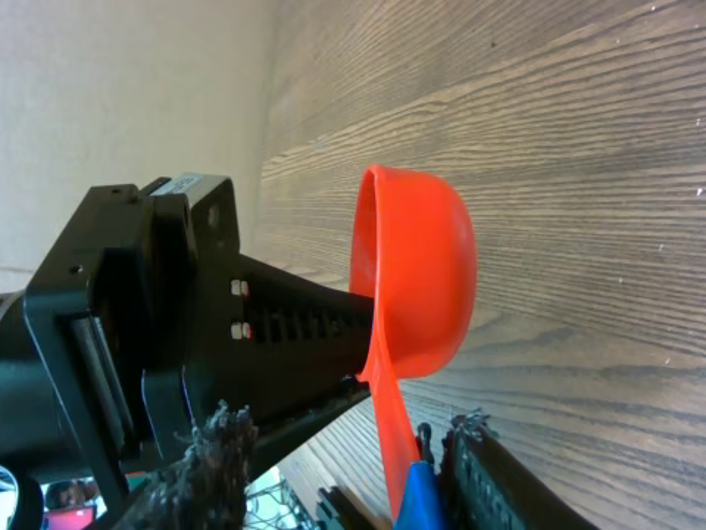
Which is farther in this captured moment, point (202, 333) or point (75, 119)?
point (75, 119)

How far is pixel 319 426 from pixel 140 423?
52 millimetres

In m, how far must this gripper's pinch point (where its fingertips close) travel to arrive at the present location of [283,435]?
0.047

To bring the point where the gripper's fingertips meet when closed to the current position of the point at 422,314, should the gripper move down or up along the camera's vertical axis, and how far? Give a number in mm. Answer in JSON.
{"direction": "up", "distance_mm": 21}

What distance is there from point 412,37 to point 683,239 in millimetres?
299

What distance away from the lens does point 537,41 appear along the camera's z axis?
11.39 inches

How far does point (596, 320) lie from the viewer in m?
0.240

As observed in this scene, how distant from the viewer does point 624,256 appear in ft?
0.752

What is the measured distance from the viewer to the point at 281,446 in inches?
5.42

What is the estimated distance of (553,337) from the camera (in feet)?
0.857

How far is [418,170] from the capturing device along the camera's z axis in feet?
1.291

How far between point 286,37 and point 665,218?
27.14 inches

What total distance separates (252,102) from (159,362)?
744mm

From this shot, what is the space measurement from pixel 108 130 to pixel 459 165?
1.792 feet

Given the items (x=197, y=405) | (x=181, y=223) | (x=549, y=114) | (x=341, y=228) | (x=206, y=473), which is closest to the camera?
(x=206, y=473)

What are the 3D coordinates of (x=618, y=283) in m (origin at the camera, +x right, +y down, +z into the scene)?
(0.129, 0.009, 0.231)

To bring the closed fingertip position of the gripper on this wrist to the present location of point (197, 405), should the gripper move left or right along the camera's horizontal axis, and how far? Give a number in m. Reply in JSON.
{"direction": "left", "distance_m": 0.037}

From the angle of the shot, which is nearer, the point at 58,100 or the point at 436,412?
the point at 436,412

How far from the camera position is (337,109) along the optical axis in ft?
1.806

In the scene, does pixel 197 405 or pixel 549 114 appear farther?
pixel 549 114

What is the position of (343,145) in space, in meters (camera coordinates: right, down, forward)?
(-0.011, -0.133, 0.529)

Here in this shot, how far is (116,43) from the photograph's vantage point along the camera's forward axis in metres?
0.670

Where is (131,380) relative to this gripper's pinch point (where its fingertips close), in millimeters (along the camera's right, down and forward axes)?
(-53, -7, 19)

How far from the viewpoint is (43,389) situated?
0.383ft

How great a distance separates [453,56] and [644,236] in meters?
0.212

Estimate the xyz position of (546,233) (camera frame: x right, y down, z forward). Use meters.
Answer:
(0.110, -0.018, 0.272)

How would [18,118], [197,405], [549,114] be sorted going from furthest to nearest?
[18,118]
[549,114]
[197,405]
